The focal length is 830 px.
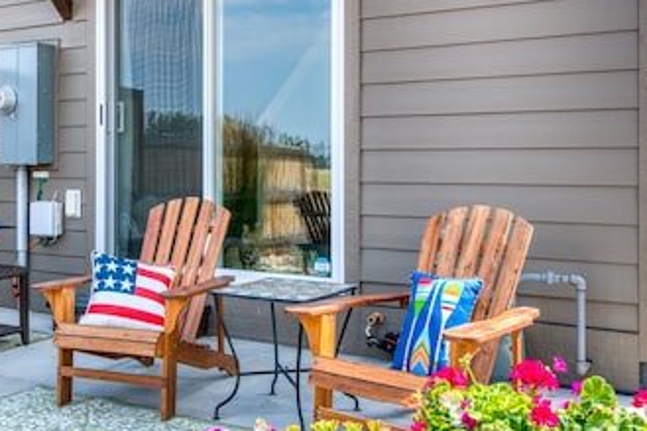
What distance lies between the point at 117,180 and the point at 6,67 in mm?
1002

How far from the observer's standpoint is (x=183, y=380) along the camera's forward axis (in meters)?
3.74

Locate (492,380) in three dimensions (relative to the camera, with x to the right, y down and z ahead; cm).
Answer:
(62, 62, 325)

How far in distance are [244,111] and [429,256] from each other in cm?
153

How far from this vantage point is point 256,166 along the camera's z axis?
14.4 feet

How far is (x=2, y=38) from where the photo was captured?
16.7 ft

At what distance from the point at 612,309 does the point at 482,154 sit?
832 mm

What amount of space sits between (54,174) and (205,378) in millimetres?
1909

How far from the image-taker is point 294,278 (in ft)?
13.1

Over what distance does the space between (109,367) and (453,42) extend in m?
2.20

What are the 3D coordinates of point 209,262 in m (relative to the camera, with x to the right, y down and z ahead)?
(-0.50, 0.20, 3.56)

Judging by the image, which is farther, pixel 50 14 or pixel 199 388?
pixel 50 14

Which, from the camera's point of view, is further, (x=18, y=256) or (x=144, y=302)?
(x=18, y=256)

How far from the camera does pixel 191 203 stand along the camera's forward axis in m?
3.78

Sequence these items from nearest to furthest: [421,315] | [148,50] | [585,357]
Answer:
[421,315], [585,357], [148,50]

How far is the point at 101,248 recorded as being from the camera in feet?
15.7

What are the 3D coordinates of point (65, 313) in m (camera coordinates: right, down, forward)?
(-1.08, 0.41, 3.39)

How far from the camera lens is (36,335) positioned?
4.54 meters

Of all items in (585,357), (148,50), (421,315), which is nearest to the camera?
(421,315)

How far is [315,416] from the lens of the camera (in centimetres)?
279

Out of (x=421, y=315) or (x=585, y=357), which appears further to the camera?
(x=585, y=357)

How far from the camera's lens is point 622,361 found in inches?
141

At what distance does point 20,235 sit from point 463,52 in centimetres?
296
